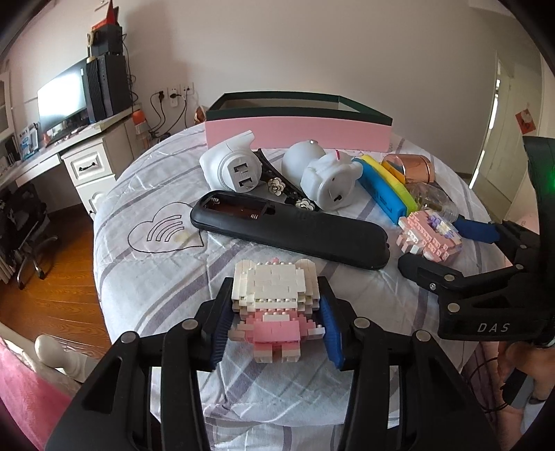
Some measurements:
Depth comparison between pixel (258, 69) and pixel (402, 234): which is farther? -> pixel (258, 69)
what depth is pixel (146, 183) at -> 21.0 centimeters
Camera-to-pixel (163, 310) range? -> 10.6 centimeters
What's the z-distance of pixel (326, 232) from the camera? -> 14.0 centimeters
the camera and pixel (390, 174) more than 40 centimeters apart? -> nope
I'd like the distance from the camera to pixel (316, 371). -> 8.4 centimeters
